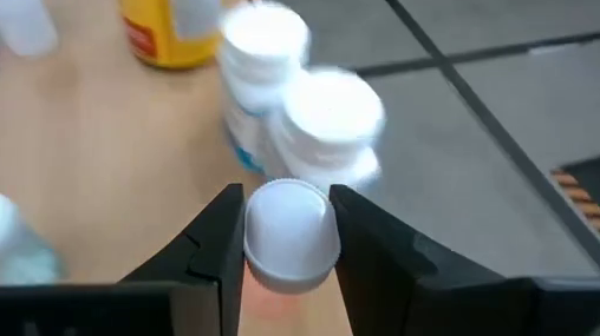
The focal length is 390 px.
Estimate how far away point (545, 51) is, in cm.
180.8
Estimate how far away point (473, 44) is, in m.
1.821
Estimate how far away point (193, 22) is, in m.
0.258
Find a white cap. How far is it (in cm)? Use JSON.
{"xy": [293, 239], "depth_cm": 9.4}
